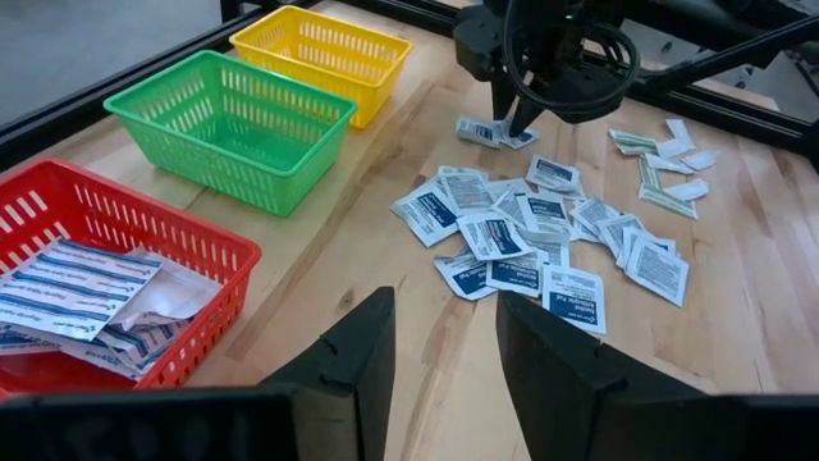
Which sits nearest the claw tips: the red basket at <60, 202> or the striped white-and-blue packet at <74, 283>?
Answer: The striped white-and-blue packet.
